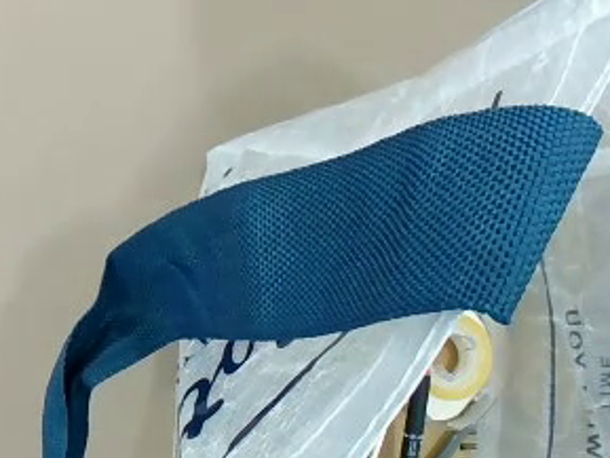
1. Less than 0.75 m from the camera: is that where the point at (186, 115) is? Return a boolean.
True
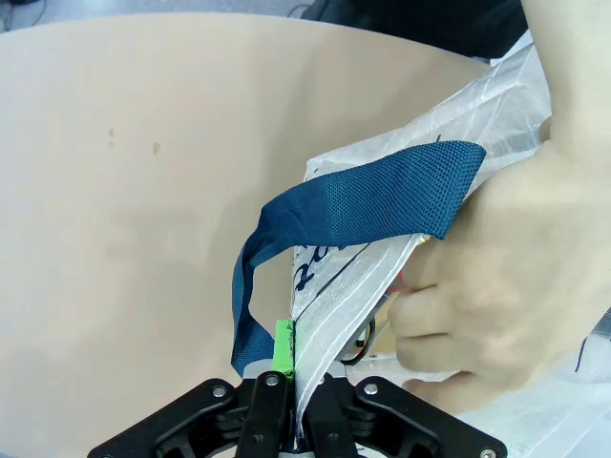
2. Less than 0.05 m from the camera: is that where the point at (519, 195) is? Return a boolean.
False
